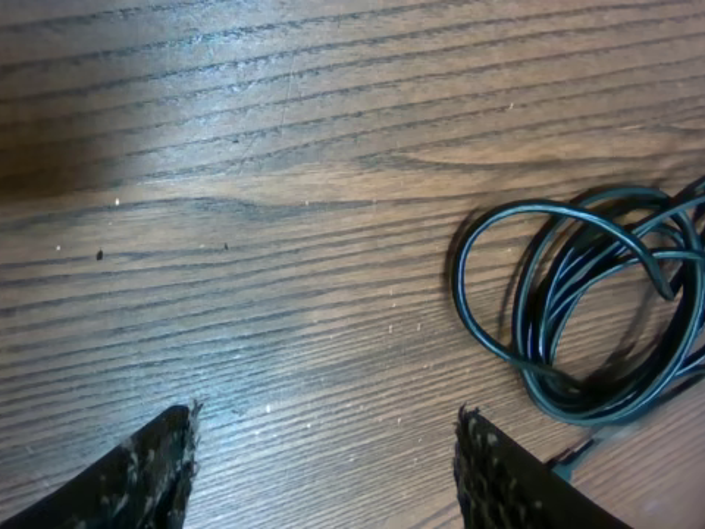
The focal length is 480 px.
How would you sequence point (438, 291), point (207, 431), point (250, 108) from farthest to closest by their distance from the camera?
point (438, 291)
point (207, 431)
point (250, 108)

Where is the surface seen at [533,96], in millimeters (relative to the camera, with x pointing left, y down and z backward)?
(-66, -62, -177)

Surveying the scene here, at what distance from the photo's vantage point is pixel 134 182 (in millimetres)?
127

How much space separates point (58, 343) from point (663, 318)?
28.5cm

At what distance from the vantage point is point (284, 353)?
165mm

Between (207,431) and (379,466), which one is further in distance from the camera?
(379,466)

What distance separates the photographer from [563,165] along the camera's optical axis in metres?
0.20

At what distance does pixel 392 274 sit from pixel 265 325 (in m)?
0.05

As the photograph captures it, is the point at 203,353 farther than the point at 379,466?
No

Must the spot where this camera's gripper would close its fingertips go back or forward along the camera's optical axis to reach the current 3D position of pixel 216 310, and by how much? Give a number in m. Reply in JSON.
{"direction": "forward", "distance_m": 0.054}

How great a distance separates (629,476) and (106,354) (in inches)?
12.62

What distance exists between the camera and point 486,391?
8.64 inches

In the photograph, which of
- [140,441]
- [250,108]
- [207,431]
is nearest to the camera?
[140,441]

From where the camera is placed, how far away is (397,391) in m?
0.20

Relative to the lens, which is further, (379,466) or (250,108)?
(379,466)

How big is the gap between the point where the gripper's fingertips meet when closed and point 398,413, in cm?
11.1

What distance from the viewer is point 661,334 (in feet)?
0.88

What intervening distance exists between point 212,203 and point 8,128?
2.06 inches

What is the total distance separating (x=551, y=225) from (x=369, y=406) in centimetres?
10.6

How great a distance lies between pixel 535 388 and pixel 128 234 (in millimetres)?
184

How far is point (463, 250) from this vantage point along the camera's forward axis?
182 mm

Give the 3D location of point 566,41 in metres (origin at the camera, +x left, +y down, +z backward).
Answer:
(-0.077, -0.081, -0.176)

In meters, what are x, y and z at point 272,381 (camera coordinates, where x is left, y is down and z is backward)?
(0.028, 0.041, -0.167)

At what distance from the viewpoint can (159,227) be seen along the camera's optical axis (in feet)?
0.44

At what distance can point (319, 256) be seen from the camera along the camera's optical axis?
0.16 metres

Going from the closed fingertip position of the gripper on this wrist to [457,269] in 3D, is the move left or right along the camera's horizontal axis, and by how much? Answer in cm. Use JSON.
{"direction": "right", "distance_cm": 4.5}

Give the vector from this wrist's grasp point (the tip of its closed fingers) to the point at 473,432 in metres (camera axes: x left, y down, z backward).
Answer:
(-0.027, -0.004, 0.008)
